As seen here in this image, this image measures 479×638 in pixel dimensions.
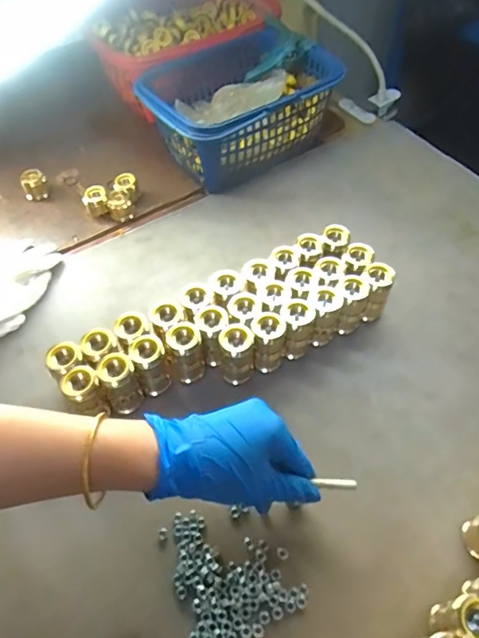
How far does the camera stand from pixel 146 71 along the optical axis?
640 mm

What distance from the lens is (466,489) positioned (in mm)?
410

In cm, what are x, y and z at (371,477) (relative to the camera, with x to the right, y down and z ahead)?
(11.5, 13.9, 42.0)

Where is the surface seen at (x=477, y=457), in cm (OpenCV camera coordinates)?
(21.1, 12.3, 42.5)

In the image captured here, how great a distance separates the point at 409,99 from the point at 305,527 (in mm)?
1396

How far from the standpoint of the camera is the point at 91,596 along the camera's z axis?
36.8 cm

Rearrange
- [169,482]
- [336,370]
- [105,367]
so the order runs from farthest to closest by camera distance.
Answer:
[336,370] → [105,367] → [169,482]

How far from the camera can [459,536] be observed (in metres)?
0.390

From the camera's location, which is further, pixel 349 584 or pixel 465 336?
pixel 465 336

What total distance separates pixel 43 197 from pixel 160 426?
1.490 feet

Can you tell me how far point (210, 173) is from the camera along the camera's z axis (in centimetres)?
61.6

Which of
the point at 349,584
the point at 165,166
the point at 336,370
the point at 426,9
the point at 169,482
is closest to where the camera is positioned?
the point at 169,482

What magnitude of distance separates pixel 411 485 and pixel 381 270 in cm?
20.6

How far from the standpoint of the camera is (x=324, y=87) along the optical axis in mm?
594

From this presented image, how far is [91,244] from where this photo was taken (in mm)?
601

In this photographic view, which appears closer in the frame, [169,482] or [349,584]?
[169,482]

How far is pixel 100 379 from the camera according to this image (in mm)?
419

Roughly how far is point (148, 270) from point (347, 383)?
0.262 m

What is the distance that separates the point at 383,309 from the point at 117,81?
19.92 inches

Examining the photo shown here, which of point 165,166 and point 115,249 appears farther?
point 165,166

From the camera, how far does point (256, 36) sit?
2.230 ft

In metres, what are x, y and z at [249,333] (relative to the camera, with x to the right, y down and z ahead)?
(0.009, 0.014, 0.442)

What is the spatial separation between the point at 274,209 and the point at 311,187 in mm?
60
